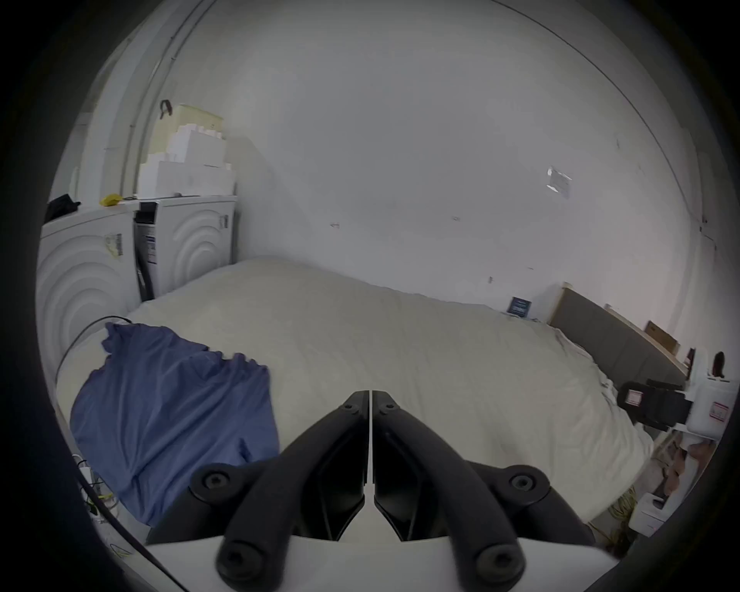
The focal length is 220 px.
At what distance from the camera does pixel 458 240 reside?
115.7 centimetres

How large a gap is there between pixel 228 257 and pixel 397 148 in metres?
1.139

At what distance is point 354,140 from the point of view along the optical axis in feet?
3.236

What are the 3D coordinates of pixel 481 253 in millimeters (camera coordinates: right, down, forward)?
(656, -256, 1173)

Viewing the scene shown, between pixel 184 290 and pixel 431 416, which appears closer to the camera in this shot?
pixel 431 416

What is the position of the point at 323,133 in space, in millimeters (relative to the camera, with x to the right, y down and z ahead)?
(-261, -904, 973)

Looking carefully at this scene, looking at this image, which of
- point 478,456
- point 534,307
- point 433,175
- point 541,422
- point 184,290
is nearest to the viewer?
point 478,456

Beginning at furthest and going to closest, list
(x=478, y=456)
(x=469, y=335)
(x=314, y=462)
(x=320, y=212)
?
1. (x=320, y=212)
2. (x=469, y=335)
3. (x=478, y=456)
4. (x=314, y=462)

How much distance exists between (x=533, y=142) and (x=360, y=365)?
1.571m

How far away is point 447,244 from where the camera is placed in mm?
1169

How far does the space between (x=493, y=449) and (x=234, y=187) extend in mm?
1702

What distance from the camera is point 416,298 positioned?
1.127 metres

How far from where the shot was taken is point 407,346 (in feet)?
2.202

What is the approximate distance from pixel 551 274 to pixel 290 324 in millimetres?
1609

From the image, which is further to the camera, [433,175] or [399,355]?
[433,175]

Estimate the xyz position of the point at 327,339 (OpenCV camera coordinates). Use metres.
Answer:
(-0.124, 0.123, 0.610)

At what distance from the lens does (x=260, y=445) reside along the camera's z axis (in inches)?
11.07

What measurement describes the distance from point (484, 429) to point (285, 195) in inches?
54.11

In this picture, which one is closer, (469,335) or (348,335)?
(348,335)

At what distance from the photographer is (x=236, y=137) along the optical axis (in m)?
0.977

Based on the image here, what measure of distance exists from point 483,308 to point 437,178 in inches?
31.45

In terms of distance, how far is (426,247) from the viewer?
1182 millimetres

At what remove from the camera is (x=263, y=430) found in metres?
0.310
